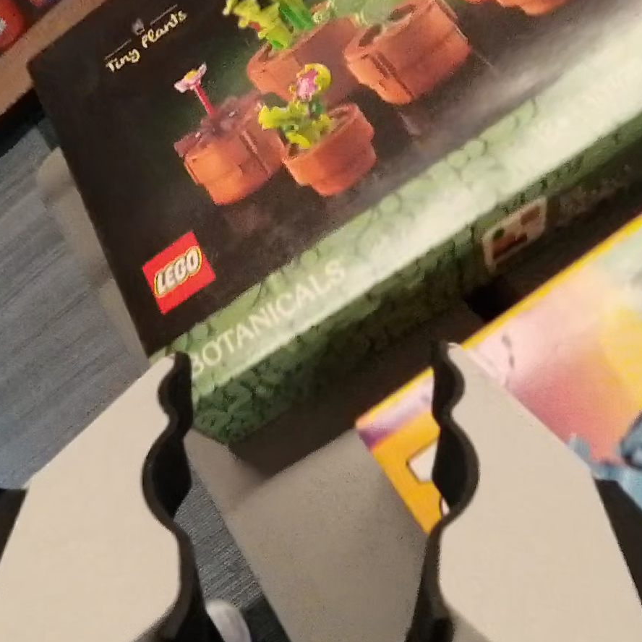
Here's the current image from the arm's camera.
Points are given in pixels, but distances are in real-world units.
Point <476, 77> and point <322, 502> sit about 19.6 centimetres from each other.
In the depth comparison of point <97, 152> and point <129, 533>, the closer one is point <129, 533>.
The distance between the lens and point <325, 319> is 24.0 centimetres.
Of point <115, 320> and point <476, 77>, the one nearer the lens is point <476, 77>.
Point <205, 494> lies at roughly 102.7 centimetres from the camera.
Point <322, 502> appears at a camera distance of 26.4 centimetres.
